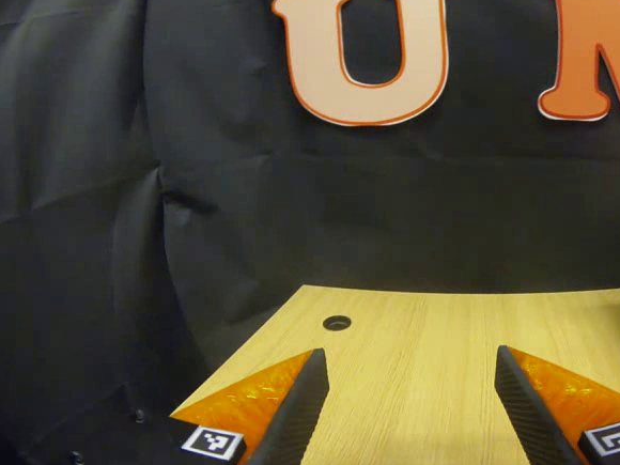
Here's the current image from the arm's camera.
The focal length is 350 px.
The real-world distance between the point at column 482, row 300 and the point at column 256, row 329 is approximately 473 millimetres.
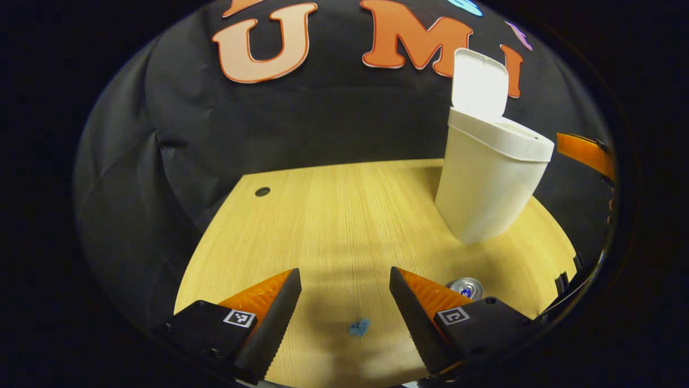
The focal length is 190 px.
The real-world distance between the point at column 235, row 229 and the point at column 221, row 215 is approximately 93 millimetres.
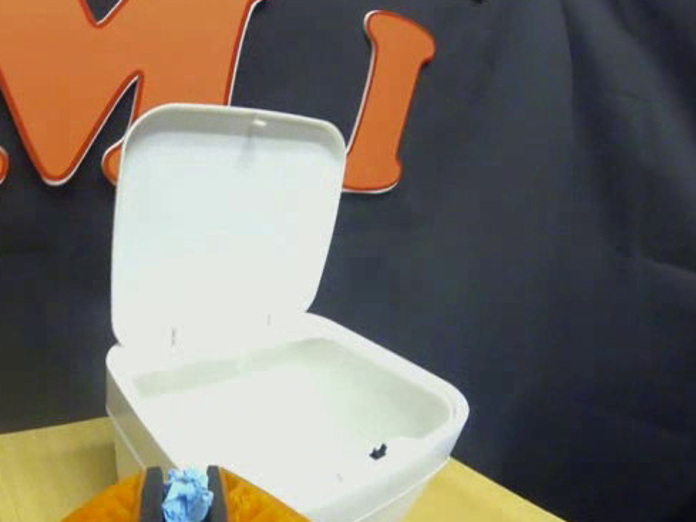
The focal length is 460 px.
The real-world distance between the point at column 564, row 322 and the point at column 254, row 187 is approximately 663 millimetres.
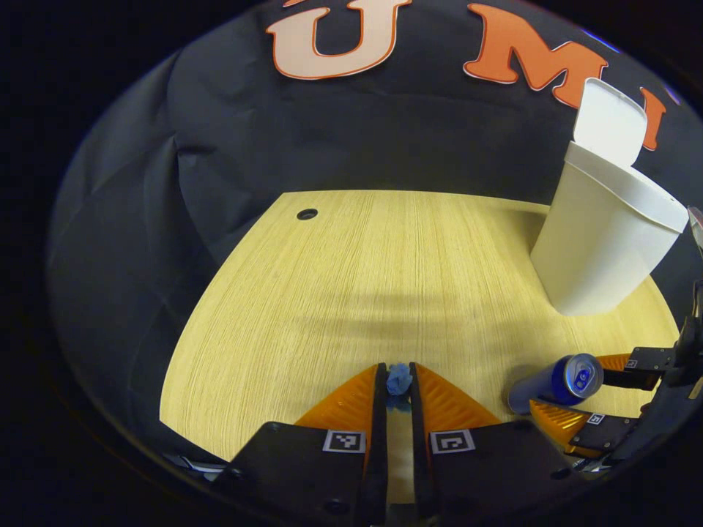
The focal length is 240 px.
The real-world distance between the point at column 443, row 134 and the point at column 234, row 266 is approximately 392 millimetres.
